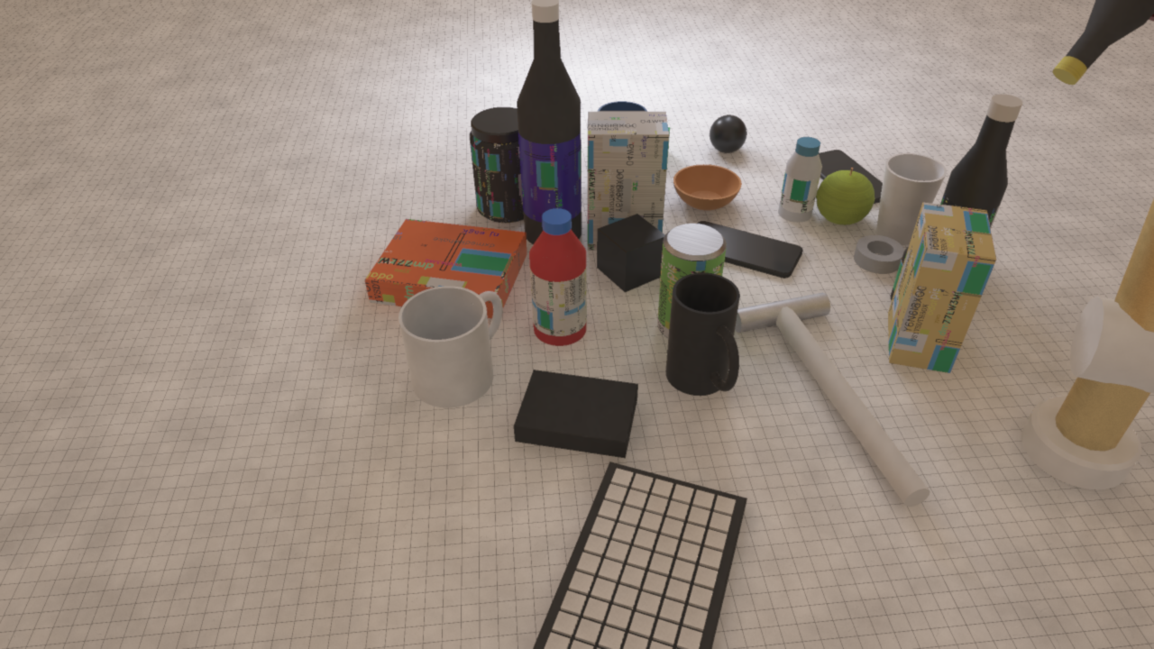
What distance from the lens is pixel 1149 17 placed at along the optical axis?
90.9cm

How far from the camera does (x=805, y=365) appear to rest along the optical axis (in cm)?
86.0

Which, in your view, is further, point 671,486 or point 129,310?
point 129,310

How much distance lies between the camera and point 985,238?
78.7cm

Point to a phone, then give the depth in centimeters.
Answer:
(758,251), 101.8 centimeters

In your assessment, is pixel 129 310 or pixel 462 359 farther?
pixel 129 310

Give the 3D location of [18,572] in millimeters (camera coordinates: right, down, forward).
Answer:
(-478, 212, 688)

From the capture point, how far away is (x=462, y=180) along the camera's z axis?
3.852 feet

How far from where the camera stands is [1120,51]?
1.506 meters

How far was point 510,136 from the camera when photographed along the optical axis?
1005 mm

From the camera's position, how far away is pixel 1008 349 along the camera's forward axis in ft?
2.914

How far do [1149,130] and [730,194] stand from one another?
71.9 centimetres

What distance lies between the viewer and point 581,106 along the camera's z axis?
1.354 m

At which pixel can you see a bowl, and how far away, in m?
[707,186], 1.140 m

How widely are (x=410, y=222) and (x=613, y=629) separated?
23.51 inches

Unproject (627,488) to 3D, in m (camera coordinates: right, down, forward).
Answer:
(0.046, 0.149, 0.732)

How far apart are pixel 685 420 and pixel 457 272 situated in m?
0.325

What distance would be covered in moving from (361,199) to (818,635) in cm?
82.1
